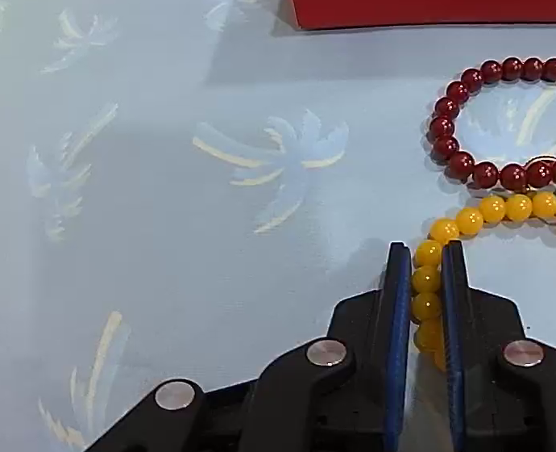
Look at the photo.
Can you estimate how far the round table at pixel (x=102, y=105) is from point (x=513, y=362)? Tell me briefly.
About 17 cm, straight-line.
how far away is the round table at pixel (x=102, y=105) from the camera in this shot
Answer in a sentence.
The depth is 18 cm.
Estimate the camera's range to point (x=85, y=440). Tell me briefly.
Somewhere near 13 cm.
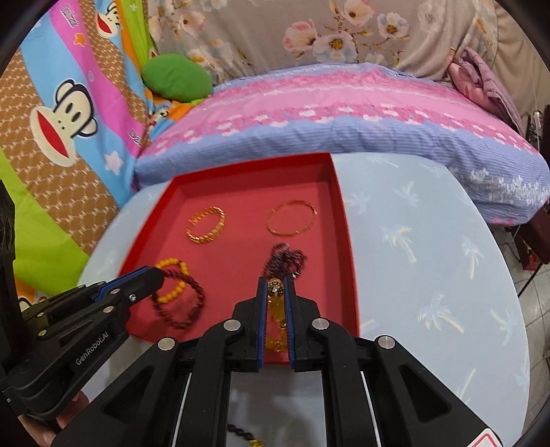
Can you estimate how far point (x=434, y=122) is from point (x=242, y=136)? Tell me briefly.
About 42 cm, straight-line.
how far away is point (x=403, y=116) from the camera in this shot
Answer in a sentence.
The depth is 36 cm.
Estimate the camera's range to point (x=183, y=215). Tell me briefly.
Somewhere near 31 cm.
